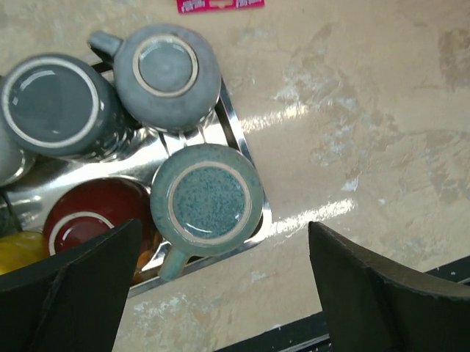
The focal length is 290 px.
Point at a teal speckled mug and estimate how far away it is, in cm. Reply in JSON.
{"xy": [208, 194], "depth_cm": 24.6}
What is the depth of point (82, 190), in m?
0.264
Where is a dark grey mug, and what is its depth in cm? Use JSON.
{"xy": [62, 111], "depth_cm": 22.5}
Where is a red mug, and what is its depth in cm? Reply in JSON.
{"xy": [100, 204], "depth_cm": 25.0}
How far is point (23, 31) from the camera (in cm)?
30.0
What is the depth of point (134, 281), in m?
0.318
